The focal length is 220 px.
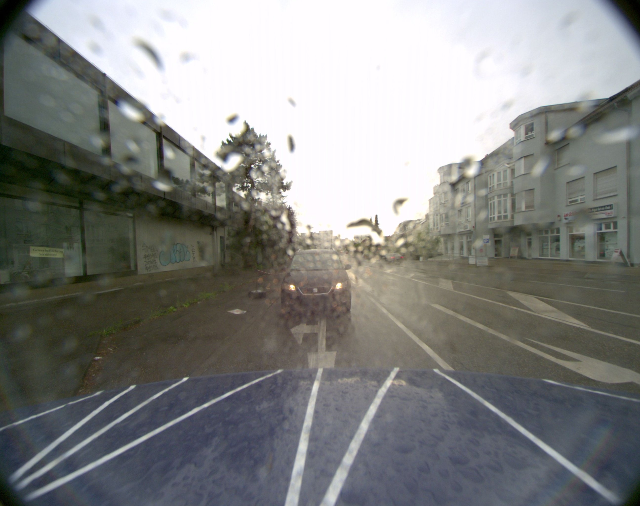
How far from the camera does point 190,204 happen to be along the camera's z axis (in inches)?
467

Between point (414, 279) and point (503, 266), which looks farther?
point (503, 266)

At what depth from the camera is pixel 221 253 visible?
17953 mm

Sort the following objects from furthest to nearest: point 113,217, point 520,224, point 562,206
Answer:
point 520,224 → point 562,206 → point 113,217

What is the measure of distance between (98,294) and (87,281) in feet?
2.09

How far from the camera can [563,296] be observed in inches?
288

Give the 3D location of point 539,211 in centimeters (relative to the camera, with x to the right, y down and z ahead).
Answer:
(1726, -347, 1781)

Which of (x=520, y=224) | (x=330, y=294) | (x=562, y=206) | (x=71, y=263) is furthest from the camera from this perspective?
(x=520, y=224)

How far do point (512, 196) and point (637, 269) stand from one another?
33.5 ft

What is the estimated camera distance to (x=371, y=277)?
14.2 metres

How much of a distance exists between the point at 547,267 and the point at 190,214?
2285 centimetres

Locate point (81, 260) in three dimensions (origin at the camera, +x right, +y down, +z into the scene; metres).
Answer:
(-8.25, 0.16, 7.72)

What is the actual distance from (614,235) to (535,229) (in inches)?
243

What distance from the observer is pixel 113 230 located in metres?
10.8

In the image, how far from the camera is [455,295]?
8.06m

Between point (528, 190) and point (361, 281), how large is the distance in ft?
56.1

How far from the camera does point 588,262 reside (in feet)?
49.4

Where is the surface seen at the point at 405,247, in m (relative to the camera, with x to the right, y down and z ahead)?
(18.14, -1.69, 48.36)

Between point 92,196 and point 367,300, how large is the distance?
31.5 feet

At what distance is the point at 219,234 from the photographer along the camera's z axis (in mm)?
17770

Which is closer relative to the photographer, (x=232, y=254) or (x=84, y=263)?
(x=84, y=263)

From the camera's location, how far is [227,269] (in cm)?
1652

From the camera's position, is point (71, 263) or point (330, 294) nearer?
point (330, 294)
